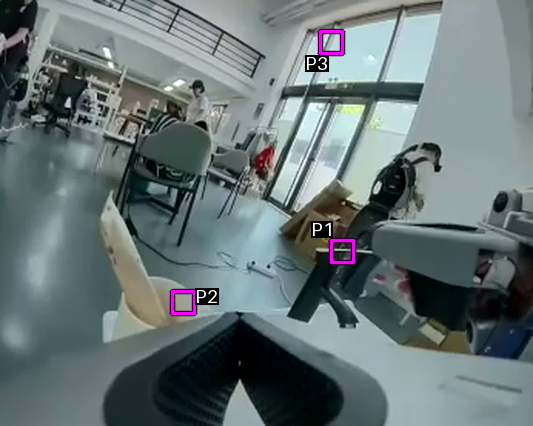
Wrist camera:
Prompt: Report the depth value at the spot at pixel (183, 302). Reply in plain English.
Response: Its depth is about 0.25 metres.

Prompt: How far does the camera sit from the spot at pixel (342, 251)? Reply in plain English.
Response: It's about 0.38 metres away.

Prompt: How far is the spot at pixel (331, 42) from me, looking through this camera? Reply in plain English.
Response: It's about 4.38 metres away.

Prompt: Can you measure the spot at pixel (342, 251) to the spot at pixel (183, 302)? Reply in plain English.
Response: Straight line: 0.26 metres.

